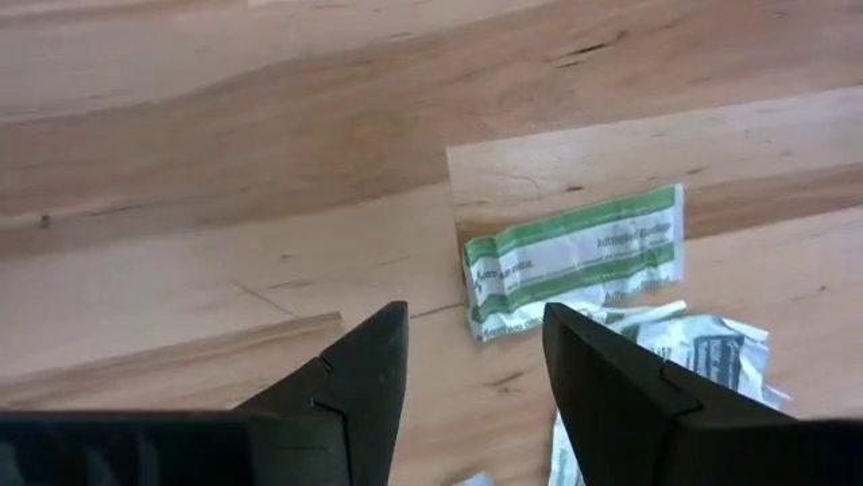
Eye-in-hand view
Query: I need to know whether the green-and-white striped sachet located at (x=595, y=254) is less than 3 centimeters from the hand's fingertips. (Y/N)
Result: N
